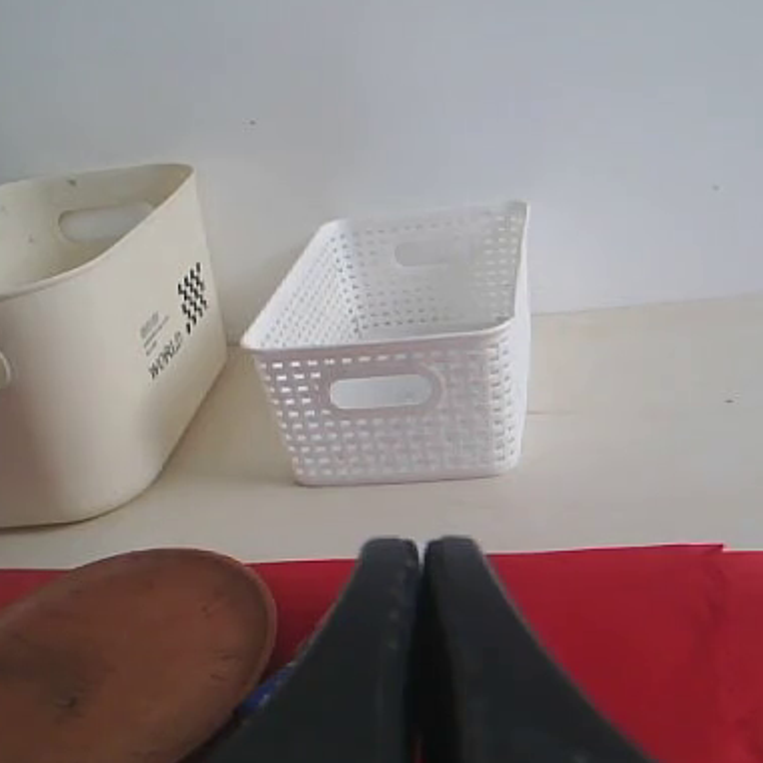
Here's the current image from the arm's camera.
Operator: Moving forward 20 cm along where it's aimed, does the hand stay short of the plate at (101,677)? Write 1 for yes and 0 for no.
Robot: 1
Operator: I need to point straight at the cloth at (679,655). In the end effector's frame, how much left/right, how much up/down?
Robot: right: 10.1 cm and down: 17.0 cm
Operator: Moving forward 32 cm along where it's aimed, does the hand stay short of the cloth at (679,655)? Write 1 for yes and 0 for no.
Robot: 0
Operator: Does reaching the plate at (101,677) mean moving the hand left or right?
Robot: left
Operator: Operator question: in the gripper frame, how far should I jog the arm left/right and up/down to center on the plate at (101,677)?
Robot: left: 13.0 cm and down: 20.7 cm
